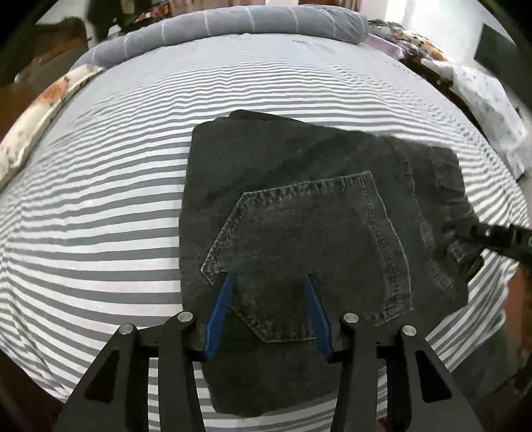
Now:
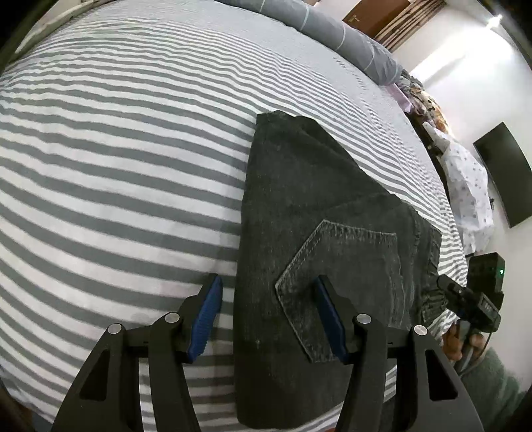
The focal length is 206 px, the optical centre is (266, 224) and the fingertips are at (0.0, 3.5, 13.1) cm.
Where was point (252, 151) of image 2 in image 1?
[188, 164]
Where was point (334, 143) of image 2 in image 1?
[268, 116]
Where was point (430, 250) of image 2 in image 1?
[436, 174]
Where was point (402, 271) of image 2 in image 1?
[391, 213]
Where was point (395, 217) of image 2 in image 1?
[366, 153]
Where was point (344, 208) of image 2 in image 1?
[278, 170]
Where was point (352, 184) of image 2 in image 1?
[292, 143]
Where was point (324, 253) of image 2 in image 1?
[250, 226]
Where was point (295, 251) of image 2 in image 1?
[217, 234]
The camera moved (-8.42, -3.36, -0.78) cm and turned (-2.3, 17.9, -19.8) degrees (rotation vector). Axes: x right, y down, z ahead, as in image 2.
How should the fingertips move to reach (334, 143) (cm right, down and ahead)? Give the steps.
Same point in image 1: (268, 116)
Lens distortion: large, but it mostly cancels out here
Corrected for the turn = (268, 116) rotated by (2.3, -17.9, 19.8) degrees = (243, 99)
Shift in x = 243 - 334 = -91 px
Pixels from centre = 243 - 266 = -23 px
Depth = (focal length · move right - pixels from centre · move ahead) / shift = (206 · (-8.42) - (-23) · (-0.78)) / (-91) = (-1734.52 - 17.94) / (-91) = -1752.46 / (-91) = 19.3 cm
Right of the camera ≈ 7.0 cm
Down from the camera ≈ -8.3 cm
From the fingertips = (right, down, depth) - fingertips = (7.0, -8.3, 19.3) - (0.0, 3.5, 13.1) = (7.0, -11.8, 6.2) cm
Between the fingers? no
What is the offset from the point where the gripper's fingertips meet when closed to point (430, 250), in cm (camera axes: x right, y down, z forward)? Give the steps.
Same point in image 1: (436, 174)
Lens distortion: too large to triangulate
Depth by eye ≈ 19.7 cm
Right of the camera ≈ 20.6 cm
Down from the camera ≈ 3.3 cm
From the fingertips = (right, down, depth) - fingertips = (20.6, 3.3, 19.7) - (0.0, 3.5, 13.1) = (20.6, -0.2, 6.6) cm
Between the fingers? no
